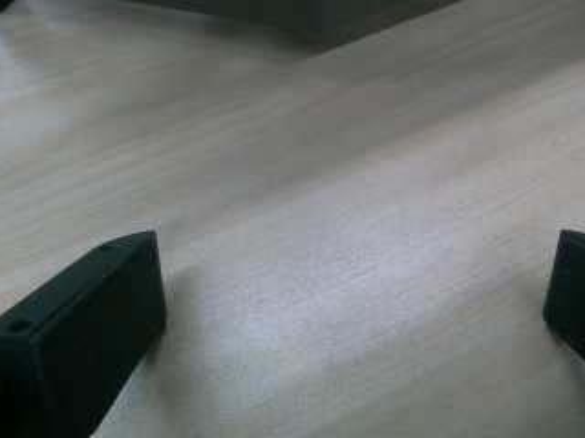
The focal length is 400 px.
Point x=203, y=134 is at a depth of eleven centimetres.
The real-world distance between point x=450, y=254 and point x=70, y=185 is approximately nine centimetres.
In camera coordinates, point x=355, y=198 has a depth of ten centimetres.
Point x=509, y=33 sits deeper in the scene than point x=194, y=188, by two centimetres.
